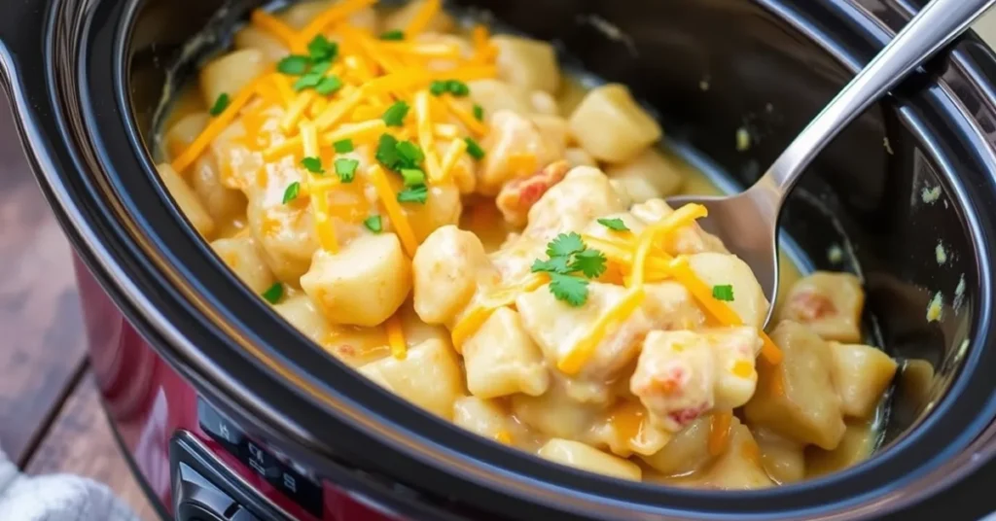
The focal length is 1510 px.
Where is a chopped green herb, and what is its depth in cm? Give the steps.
Location: (571, 267)
Opposite edges: (568, 233), (575, 306)
Apparent size = √((575 − 568)² + (306 − 233)²) = 73 px
True size ≈ 1.6 cm
Depth = focal length × true size / apparent size = 1510 × 1.6 / 73 = 33.1 cm
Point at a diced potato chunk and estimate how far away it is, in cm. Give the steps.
Location: (694, 373)
Opposite edges: (633, 394), (760, 346)
Apparent size = √((760 − 633)² + (394 − 346)²) = 136 px
True size ≈ 2.7 cm
Depth = focal length × true size / apparent size = 1510 × 2.7 / 136 = 30.0 cm
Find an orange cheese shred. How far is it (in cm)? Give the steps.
Location: (393, 209)
Opposite edges: (373, 165), (414, 255)
Apparent size = √((414 − 373)² + (255 − 165)²) = 99 px
True size ≈ 2.3 cm
Depth = focal length × true size / apparent size = 1510 × 2.3 / 99 = 35.1 cm
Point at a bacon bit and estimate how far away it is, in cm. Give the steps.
Location: (528, 192)
Opposite edges: (502, 213), (566, 161)
Apparent size = √((566 − 502)² + (213 − 161)²) = 82 px
True size ≈ 2.0 cm
Depth = focal length × true size / apparent size = 1510 × 2.0 / 82 = 36.8 cm
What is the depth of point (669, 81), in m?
0.422
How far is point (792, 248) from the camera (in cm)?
41.3
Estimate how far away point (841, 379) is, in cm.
35.2
